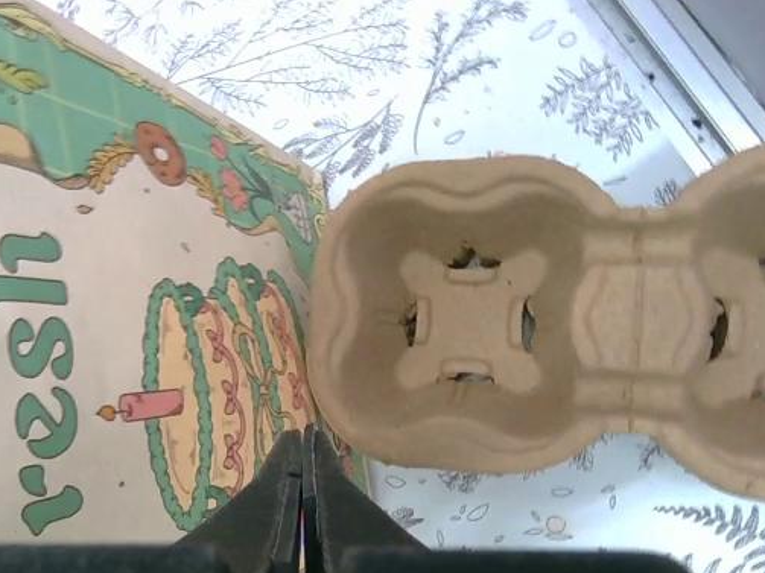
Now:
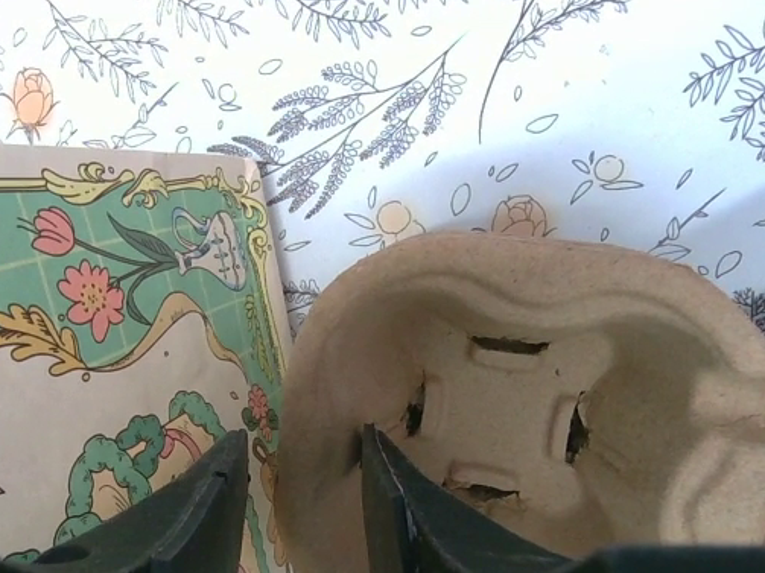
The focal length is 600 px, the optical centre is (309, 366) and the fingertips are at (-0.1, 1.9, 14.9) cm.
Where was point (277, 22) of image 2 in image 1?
[285, 97]
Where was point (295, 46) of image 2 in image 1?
[296, 110]
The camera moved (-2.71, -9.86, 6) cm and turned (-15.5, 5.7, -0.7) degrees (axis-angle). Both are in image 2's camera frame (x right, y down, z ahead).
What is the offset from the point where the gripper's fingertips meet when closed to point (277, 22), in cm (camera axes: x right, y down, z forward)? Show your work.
In image 1: (285, 97)
Lens distortion: small
Corrected for the turn = (285, 97) rotated by (15.5, -5.7, 0.7) degrees = (219, -136)
Disparity in y = -136 - 22 = -158 px
Pixels from centre = -136 - 366 = -502 px
Depth = (focal length * move down - pixels from centre * move ahead) / disparity = (600 * (-9.86) - (-502) * 6) / (-158) = (-5916 - (-3012)) / (-158) = -2904 / (-158) = 18.4 cm
Right of the camera ~ -1.0 cm
Down from the camera ~ -10.7 cm
From the fingertips = (right, down, depth) - fingertips = (-1.0, -10.7, 18.4) - (-0.1, 1.9, 14.9) = (-0.9, -12.6, 3.5) cm
Would closing now pinch that exact spot? no
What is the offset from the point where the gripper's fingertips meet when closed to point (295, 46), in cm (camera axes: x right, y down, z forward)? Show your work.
In image 1: (296, 110)
Lens distortion: small
Corrected for the turn = (296, 110) rotated by (15.5, -5.7, 0.7) degrees = (233, -117)
Disparity in y = -117 - 46 = -163 px
Pixels from centre = -117 - 366 = -483 px
Depth = (focal length * move down - pixels from centre * move ahead) / disparity = (600 * (-9.86) - (-483) * 6) / (-163) = (-5916 - (-2898)) / (-163) = -3018 / (-163) = 18.5 cm
Right of the camera = (x - centre x) * depth / focal length = (295 - 309) * 18.5 / 600 = -0.4 cm
Down from the camera = (y - centre y) * depth / focal length = (46 - 366) * 18.5 / 600 = -9.9 cm
From the fingertips = (right, down, depth) - fingertips = (-0.4, -9.9, 18.5) - (-0.1, 1.9, 14.9) = (-0.3, -11.8, 3.6) cm
Would closing now pinch that exact spot? no
